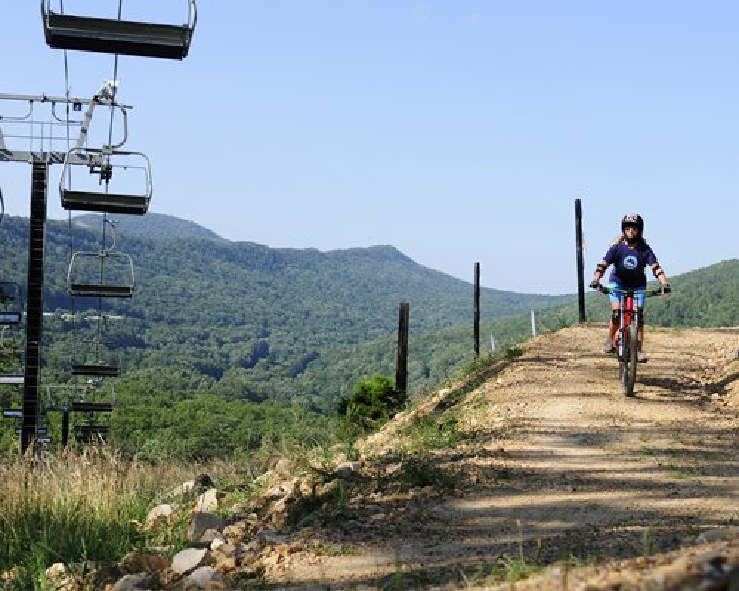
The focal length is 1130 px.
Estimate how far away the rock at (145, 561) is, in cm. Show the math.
Endpoints: (118, 562), (167, 562)
Physical size ~ 31.3 cm
Size in the image = 167 - 118 = 49 px
Depth = focal length * physical size / size in the image = 1130 * 31.3 / 49 = 721.8 cm
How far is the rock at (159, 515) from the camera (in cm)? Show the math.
Endpoints: (144, 522), (175, 507)
Physical size ~ 28.9 cm
Size in the image = sqrt((175 - 144)**2 + (522 - 507)**2) = 34 px
Depth = focal length * physical size / size in the image = 1130 * 28.9 / 34 = 960.5 cm
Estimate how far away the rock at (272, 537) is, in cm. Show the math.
Endpoints: (256, 533), (284, 542)
Physical size ~ 19.8 cm
Size in the image = sqrt((284 - 256)**2 + (542 - 533)**2) = 29 px
Depth = focal length * physical size / size in the image = 1130 * 19.8 / 29 = 771.5 cm
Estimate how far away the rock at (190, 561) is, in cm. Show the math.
Endpoints: (170, 569), (209, 550)
Physical size ~ 26.7 cm
Size in the image = sqrt((209 - 170)**2 + (569 - 550)**2) = 43 px
Depth = focal length * physical size / size in the image = 1130 * 26.7 / 43 = 701.7 cm
